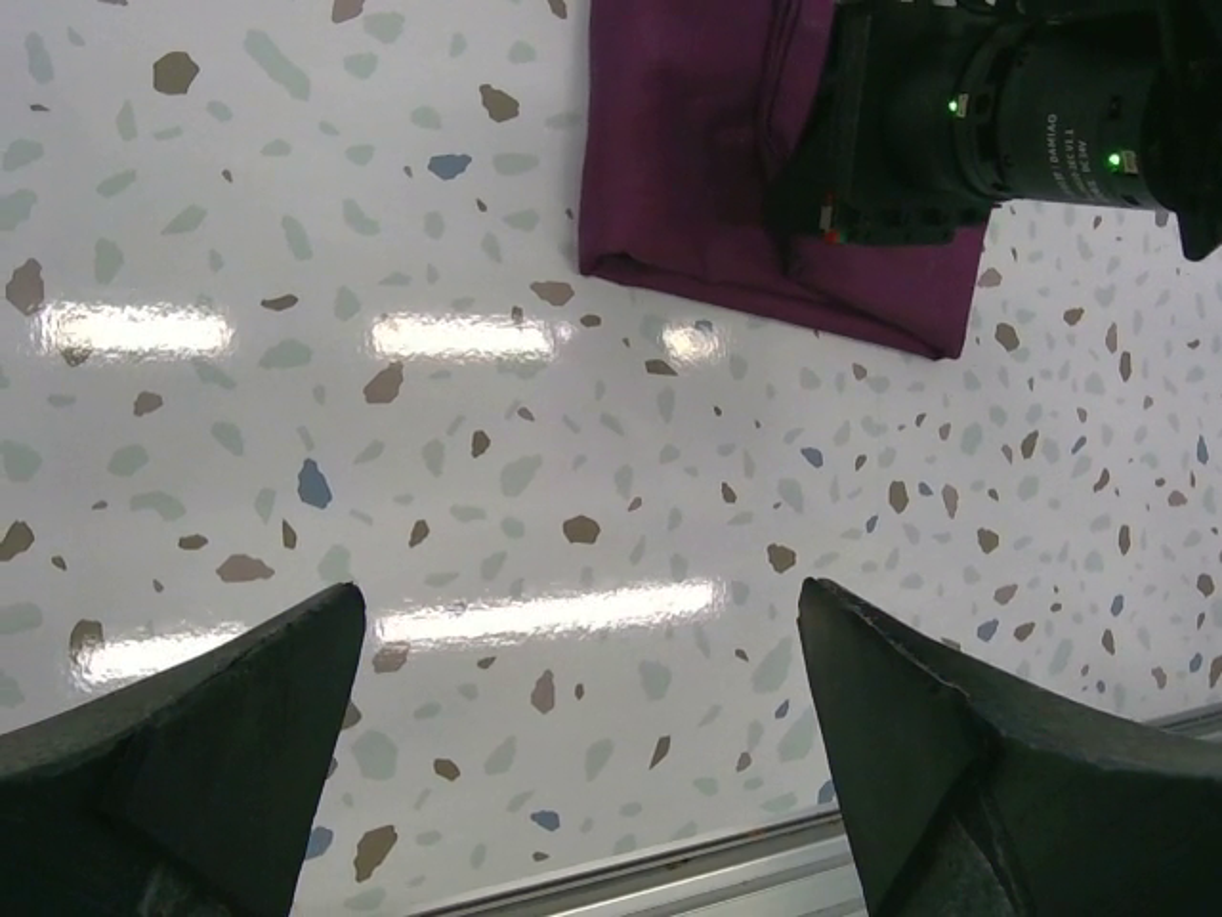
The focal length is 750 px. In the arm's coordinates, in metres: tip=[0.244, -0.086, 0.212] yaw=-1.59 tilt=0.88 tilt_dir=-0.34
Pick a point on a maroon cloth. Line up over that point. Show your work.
Maroon cloth: at (701, 85)
Going straight down, the gripper lands at: (440, 509)
Gap right in the image ≈ 0.115 m
Gap up in the image ≈ 0.198 m
Image right, in the arm's axes = (cos(yaw), sin(yaw)) = (cos(-1.59), sin(-1.59)) = (-0.019, -1.000)
Image up, in the arm's axes = (-sin(yaw), cos(yaw)) = (1.000, -0.019)
Move = gap right * image right + gap up * image up = 0.115 * (-0.019, -1.000) + 0.198 * (1.000, -0.019) = (0.196, -0.119) m
Target = tip + move = (0.244, -0.086) + (0.196, -0.119) = (0.440, -0.205) m
Distance to move = sqrt(0.196^2 + (-0.119)^2) = 0.229 m
Lined up before moving (within 0.02 m)? 0.229 >= 0.02, so no
